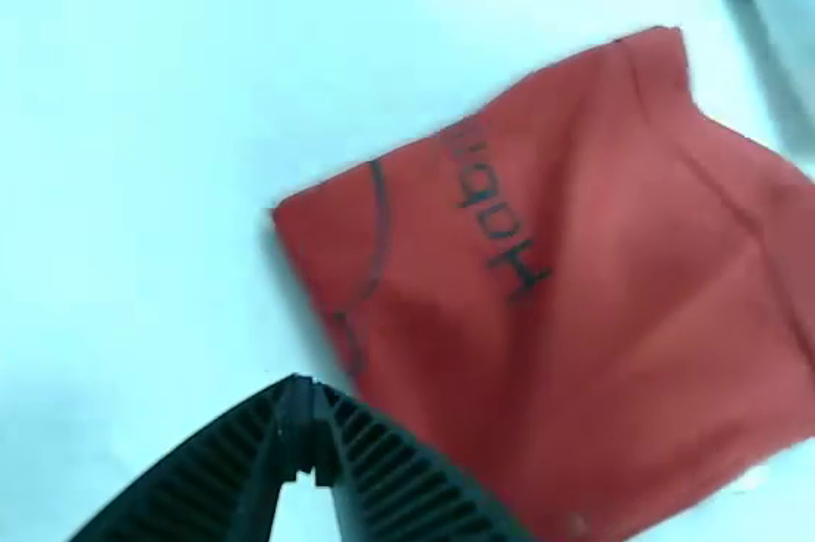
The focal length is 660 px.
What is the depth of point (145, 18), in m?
0.252
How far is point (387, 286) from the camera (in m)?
0.212
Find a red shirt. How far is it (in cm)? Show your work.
Position in the image: (566, 318)
Edge pixels: (490, 102), (694, 503)
Size in the image = √((694 - 490)² + (503 - 102)²) = 450 px
Actual size ≈ 14.2 cm
Depth = focal length · actual size / size in the image = 660 · 14.2 / 450 = 20.8 cm
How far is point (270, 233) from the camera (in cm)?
23.3
